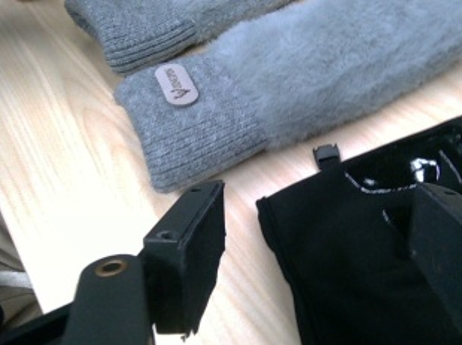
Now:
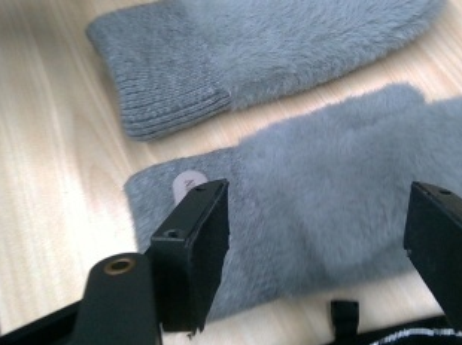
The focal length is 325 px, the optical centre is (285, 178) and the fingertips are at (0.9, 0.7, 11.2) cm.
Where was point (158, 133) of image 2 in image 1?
[138, 62]
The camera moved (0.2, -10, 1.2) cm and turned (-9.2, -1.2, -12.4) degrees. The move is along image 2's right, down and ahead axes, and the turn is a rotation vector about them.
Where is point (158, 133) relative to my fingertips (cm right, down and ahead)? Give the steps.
Match in image 1: (138, 62)
Lens distortion: small
With the camera's turn undone = (138, 62) rotated by (9.2, 1.2, 12.4) degrees = (171, -31)
Parallax in y = -31 - 133 = -164 px
Pixels from centre = -31 - 178 = -209 px
Depth = (focal length * move down - pixels from centre * move ahead) / parallax = (325 * (-10) - (-209) * 1.2) / (-164) = (-3250 - (-250.8)) / (-164) = -2999.2 / (-164) = 18.3 cm
Right of the camera = (x - centre x) * depth / focal length = (158 - 285) * 18.3 / 325 = -7.2 cm
Down from the camera = (y - centre y) * depth / focal length = (133 - 178) * 18.3 / 325 = -2.5 cm
From the fingertips = (right, down, depth) - fingertips = (-7.2, -2.5, 18.3) - (0.9, 0.7, 11.2) = (-8.1, -3.2, 7.1) cm
Between the fingers? no
